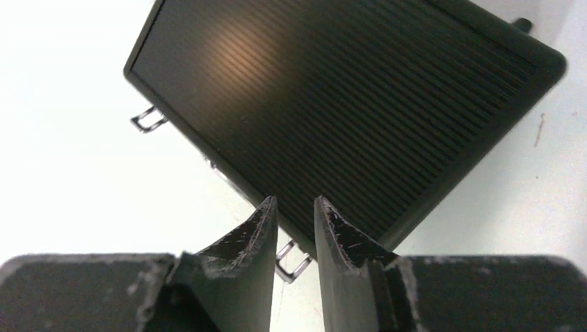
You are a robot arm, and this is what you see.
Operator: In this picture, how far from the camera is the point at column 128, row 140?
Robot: 38.7 centimeters
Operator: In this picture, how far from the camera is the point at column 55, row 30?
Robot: 42.1 centimeters
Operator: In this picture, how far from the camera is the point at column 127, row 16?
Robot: 36.8 centimeters
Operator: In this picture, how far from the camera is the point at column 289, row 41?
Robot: 22.5 centimeters
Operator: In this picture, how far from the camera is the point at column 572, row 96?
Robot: 21.3 centimeters
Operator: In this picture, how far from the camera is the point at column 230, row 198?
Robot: 33.5 centimeters
